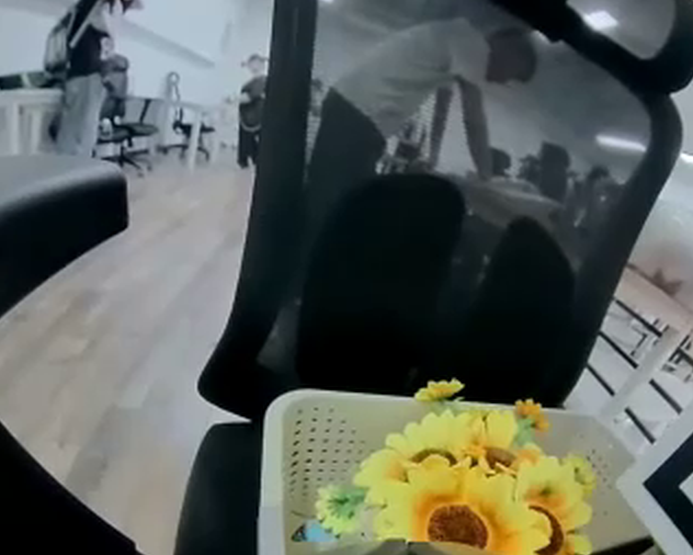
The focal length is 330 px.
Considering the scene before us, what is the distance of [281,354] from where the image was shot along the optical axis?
1.048 ft

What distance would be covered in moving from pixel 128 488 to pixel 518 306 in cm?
91.4

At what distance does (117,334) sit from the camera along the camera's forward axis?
1130 mm

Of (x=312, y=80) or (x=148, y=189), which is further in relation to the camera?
(x=148, y=189)

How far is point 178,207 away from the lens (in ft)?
8.361

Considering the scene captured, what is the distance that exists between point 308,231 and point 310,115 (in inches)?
3.87

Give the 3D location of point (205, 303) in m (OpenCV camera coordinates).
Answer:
(-0.621, 0.094, 1.453)

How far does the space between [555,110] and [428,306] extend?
265mm

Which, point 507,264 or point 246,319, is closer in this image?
point 246,319

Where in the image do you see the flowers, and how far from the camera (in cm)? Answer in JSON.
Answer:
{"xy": [466, 494], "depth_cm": 15.2}

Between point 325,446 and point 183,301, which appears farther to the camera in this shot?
point 183,301

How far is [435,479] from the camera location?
0.511ft

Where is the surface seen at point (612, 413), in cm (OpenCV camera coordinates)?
(102.9, 46.9, 95.0)

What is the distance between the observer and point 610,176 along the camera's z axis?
34.7 cm

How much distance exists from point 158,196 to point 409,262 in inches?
115.77

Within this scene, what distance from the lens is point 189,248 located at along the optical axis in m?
1.920

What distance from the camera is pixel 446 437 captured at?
0.635ft

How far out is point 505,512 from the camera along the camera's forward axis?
0.456ft
